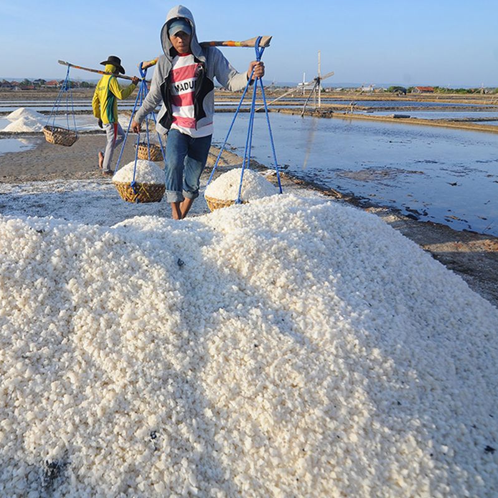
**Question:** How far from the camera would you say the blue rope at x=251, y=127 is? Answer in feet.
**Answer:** ~12 feet.

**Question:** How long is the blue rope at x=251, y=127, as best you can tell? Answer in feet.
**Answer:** ~4 feet.

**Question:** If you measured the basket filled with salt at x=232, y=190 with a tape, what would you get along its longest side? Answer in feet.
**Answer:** ~2 feet.

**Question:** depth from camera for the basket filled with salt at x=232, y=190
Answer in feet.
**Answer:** ~12 feet.

